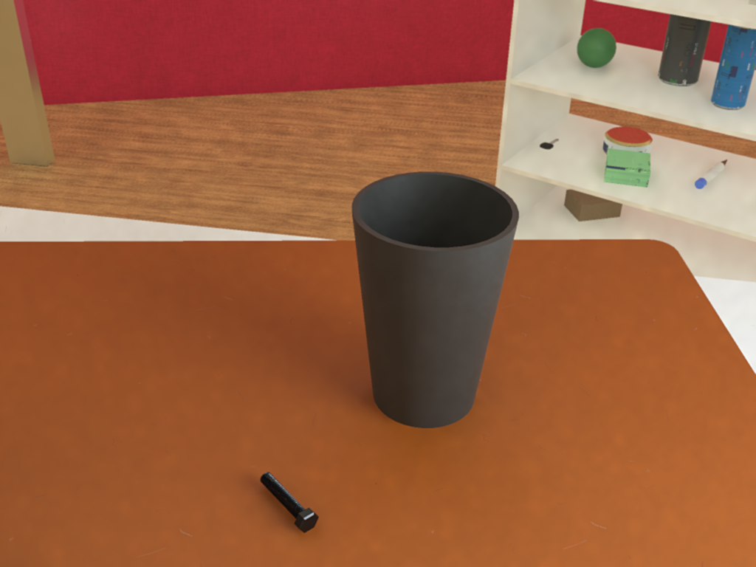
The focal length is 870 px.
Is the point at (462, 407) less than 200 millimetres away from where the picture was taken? nope
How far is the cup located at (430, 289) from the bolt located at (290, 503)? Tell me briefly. About 114 millimetres, straight-line.
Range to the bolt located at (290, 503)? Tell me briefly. I'd say 386 millimetres.
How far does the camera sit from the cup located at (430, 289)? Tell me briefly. Depth: 382 millimetres.
